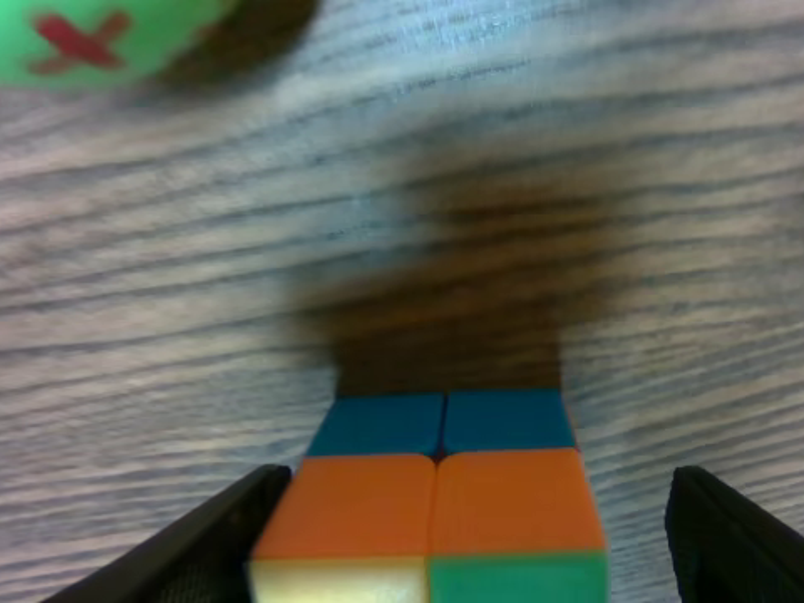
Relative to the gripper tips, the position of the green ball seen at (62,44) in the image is higher.
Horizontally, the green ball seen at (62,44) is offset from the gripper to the left.
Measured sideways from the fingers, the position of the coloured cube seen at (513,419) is 0.8 centimeters to the right.
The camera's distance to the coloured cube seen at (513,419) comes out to 10.3 centimeters.
